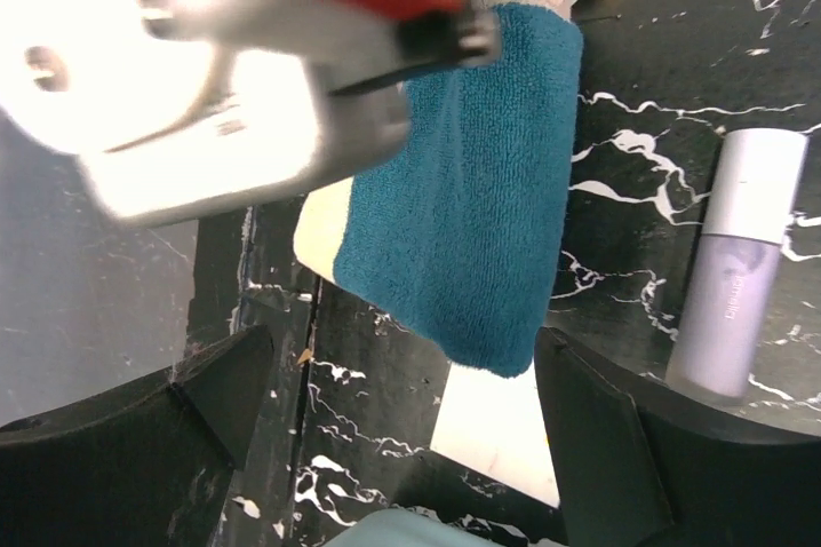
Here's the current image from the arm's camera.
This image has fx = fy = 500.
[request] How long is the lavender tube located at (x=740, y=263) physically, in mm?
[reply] Roughly 111 millimetres.
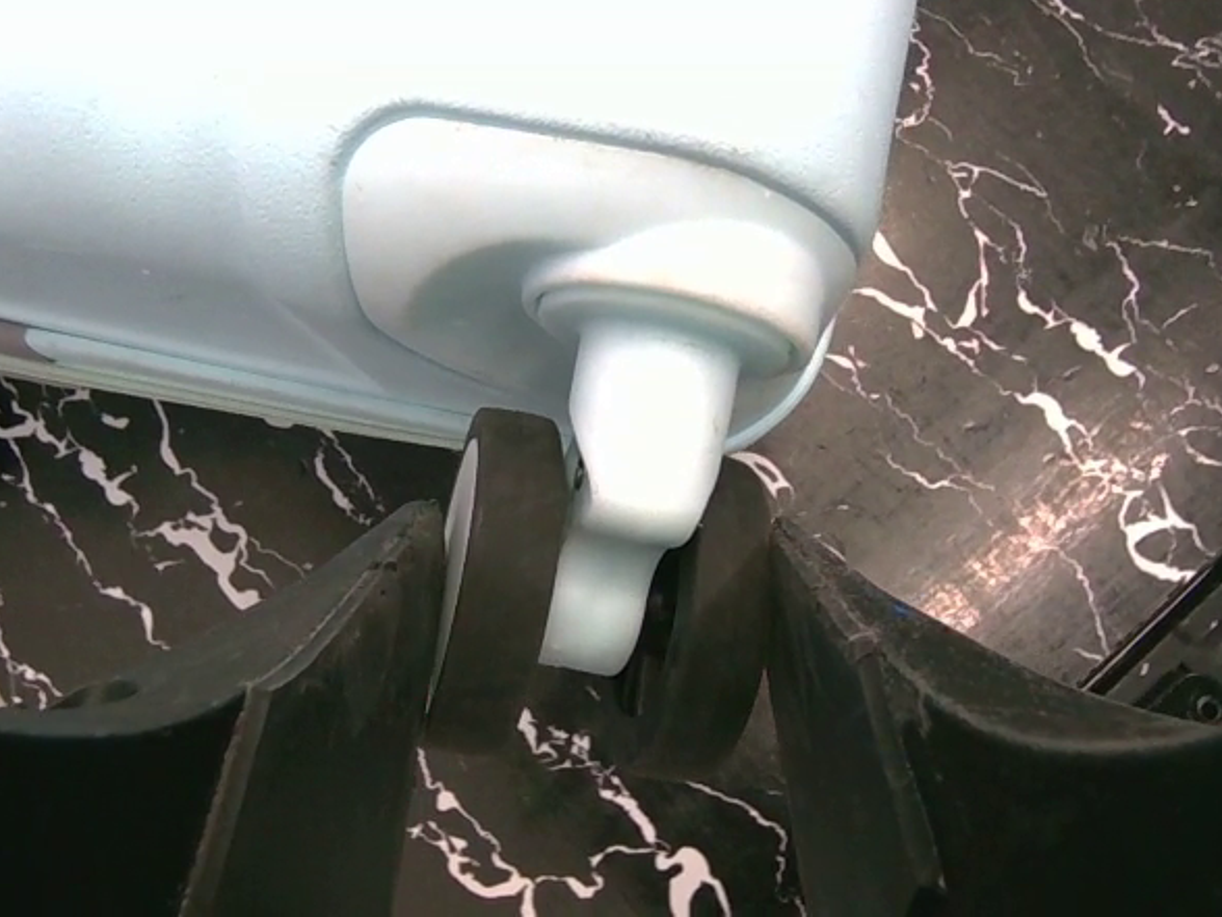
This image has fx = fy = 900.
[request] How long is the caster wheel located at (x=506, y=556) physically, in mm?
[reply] Roughly 49 millimetres.
